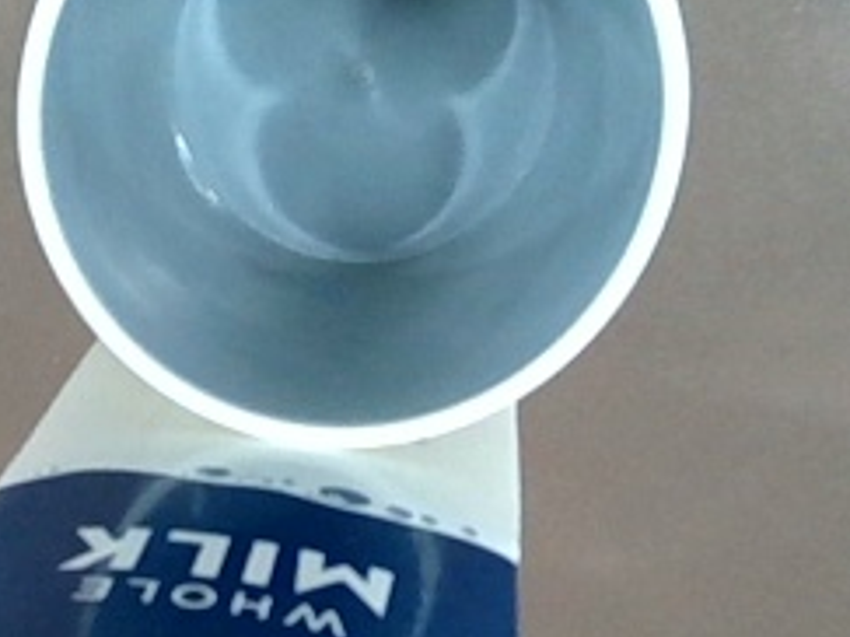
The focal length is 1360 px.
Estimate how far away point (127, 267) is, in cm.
19.2
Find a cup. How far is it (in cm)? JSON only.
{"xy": [355, 68], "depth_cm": 24.8}
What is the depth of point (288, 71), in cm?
24.8
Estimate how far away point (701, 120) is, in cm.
25.0
